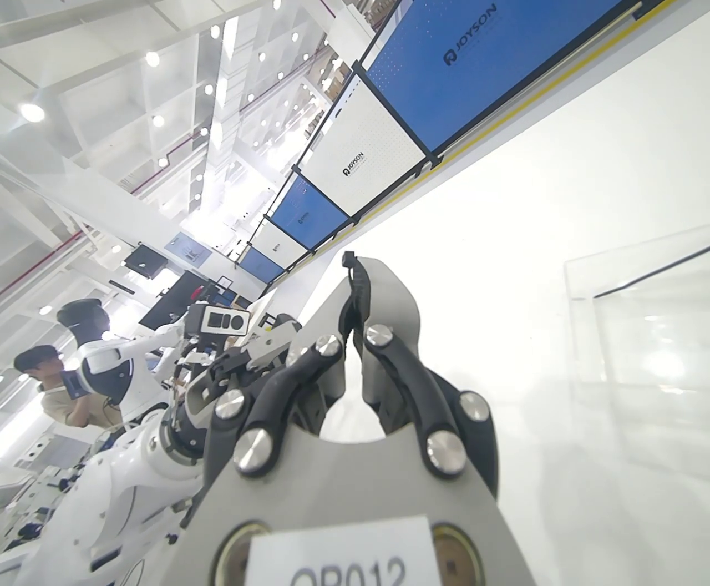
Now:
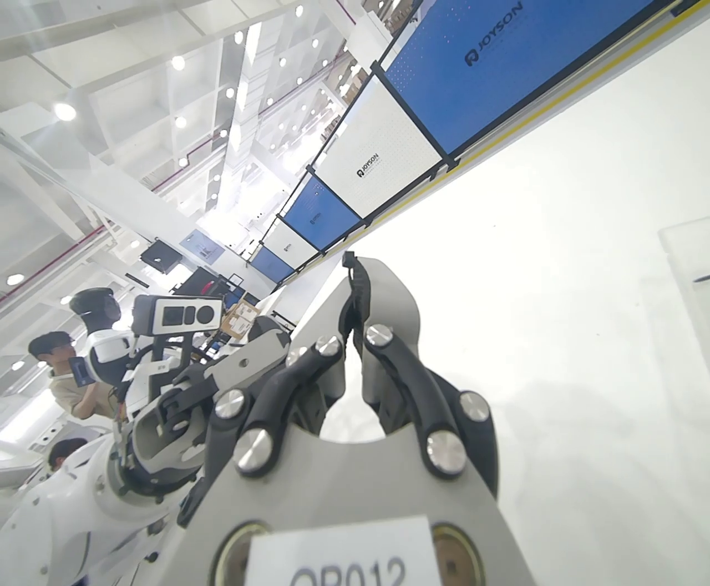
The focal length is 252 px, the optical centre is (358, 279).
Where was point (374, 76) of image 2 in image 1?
[355, 76]
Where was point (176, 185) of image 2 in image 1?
[157, 186]
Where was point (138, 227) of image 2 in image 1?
[119, 232]
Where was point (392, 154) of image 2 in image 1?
[377, 152]
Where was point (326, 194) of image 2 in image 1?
[313, 193]
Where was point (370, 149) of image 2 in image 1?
[355, 148]
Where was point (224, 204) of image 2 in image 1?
[208, 204]
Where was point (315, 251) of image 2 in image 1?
[304, 250]
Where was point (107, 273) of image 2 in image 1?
[88, 280]
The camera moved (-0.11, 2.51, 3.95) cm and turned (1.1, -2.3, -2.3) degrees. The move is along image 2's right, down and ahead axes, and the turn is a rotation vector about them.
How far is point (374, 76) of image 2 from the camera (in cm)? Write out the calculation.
Match in image 1: (355, 76)
Lens distortion: small
With the camera's turn undone = (355, 76) rotated by (-1.1, 2.3, 2.3) degrees = (373, 84)
Shift in y = 84 - 76 = 8 px, too small to triangulate
Depth by eye ~ 210.5 cm
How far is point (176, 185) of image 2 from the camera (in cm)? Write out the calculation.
Match in image 1: (157, 186)
Lens distortion: small
With the camera's turn undone = (157, 186) rotated by (-1.1, 2.3, 2.3) degrees = (178, 187)
Shift in x = 178 - 176 = 2 px, too small to triangulate
Depth by eye ~ 600.5 cm
